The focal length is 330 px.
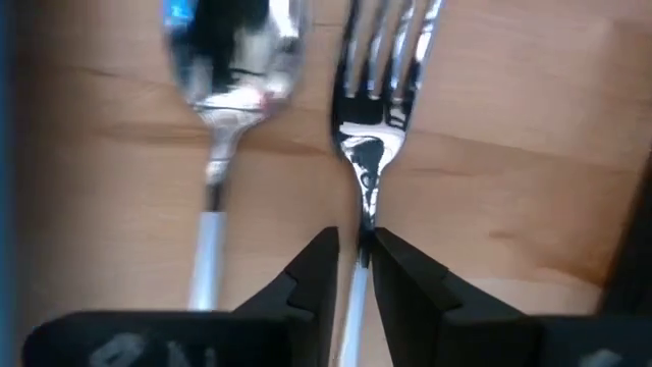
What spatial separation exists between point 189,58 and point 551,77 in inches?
4.66

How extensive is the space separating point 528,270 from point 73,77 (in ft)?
0.555

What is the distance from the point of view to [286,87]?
94mm

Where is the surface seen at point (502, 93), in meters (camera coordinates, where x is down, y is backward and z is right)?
(-0.031, -0.113, 0.061)

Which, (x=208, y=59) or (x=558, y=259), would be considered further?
(x=558, y=259)

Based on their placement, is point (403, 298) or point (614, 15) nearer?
point (403, 298)

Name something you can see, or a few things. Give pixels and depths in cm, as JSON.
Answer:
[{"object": "fork", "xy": [374, 112], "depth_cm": 10.1}, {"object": "spoon", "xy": [234, 61], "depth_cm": 8.9}]

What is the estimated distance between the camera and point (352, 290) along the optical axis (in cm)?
11.4

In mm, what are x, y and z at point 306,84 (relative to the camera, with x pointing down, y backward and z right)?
(-30, -98, -6)

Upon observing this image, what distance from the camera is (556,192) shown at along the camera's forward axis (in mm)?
124

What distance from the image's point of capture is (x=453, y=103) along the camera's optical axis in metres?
0.111

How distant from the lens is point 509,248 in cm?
12.6

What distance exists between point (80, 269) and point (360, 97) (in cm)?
10.4

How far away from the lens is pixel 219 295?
4.43 inches

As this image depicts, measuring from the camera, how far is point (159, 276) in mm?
109

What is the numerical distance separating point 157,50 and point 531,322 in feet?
0.346

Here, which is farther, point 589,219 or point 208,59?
point 589,219

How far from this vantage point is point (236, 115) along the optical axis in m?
0.094
